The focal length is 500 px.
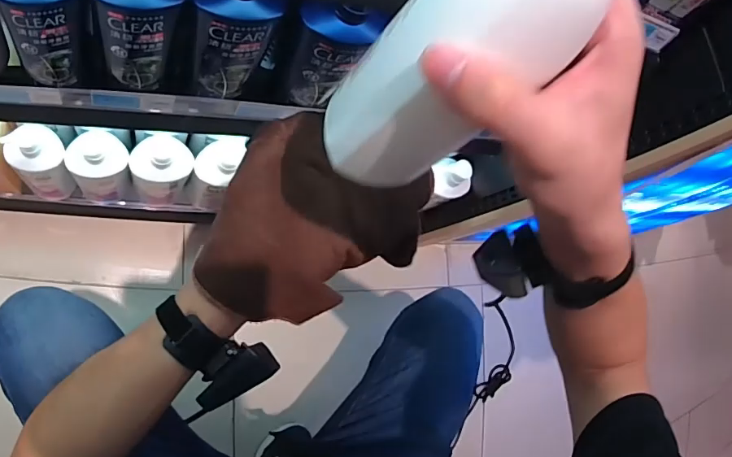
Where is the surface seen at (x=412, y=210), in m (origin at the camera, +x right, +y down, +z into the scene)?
(0.039, -0.014, 0.423)

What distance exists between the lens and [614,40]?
18.0 centimetres

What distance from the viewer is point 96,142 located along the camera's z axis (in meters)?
0.59

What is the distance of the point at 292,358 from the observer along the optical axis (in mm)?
961

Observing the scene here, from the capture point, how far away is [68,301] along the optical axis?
15.48 inches

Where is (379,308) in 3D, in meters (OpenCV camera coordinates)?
(0.033, 0.173, 1.079)

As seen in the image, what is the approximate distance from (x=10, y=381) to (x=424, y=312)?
1.924ft

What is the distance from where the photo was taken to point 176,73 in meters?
0.48

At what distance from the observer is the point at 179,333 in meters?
0.36

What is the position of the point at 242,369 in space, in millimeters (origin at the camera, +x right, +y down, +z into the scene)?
(-94, 115, 381)

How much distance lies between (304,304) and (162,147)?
34.9 cm

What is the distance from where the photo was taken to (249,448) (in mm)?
902

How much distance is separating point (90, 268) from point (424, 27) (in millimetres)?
858

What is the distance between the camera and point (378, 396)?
28.03 inches

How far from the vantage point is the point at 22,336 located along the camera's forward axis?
355 millimetres
